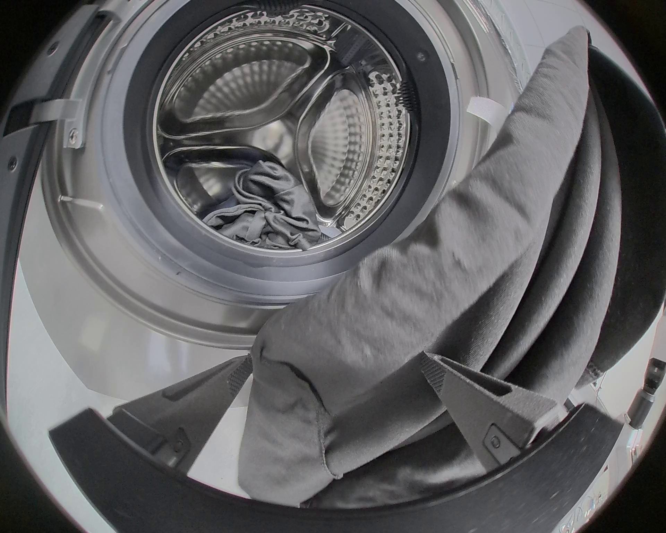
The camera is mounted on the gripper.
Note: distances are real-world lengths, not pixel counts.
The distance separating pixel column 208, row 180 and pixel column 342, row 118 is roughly 345 mm.
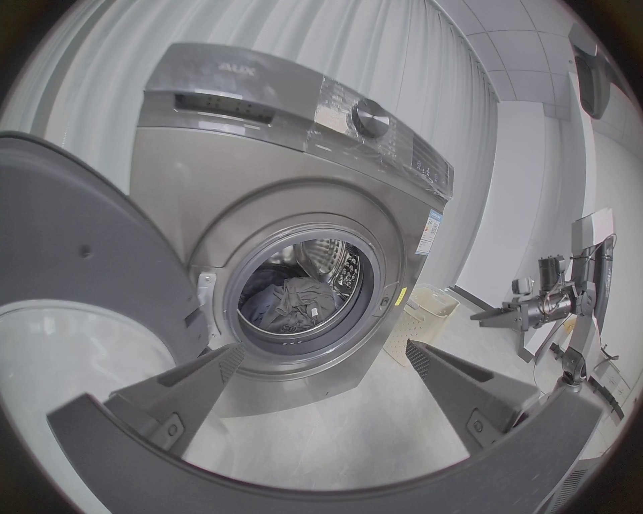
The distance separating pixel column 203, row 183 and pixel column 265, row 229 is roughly 101 mm.
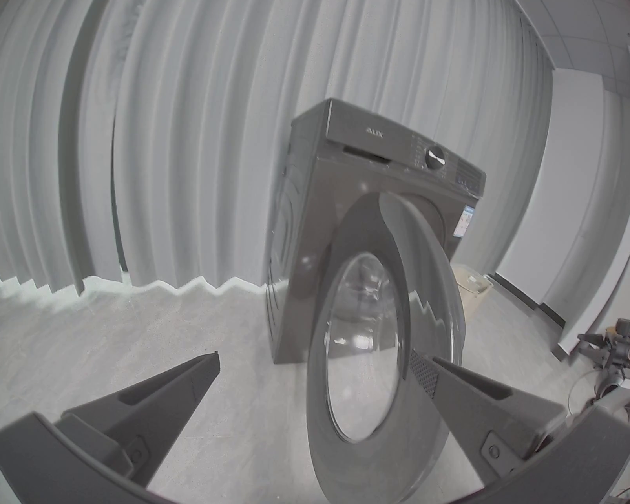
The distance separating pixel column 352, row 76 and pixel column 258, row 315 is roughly 1212 mm.
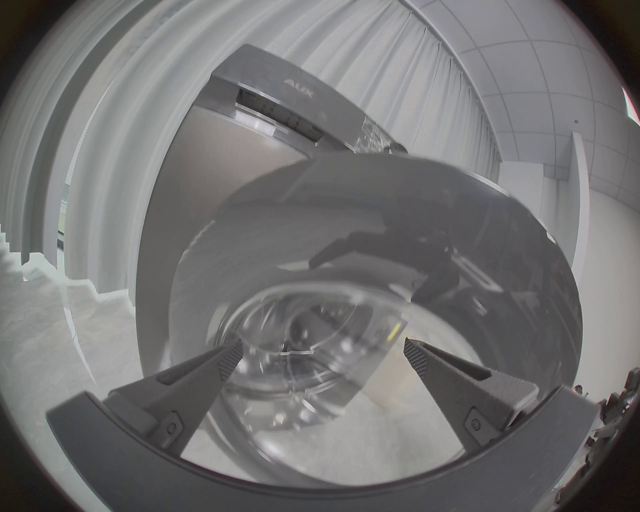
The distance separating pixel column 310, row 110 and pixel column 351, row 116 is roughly 69 mm.
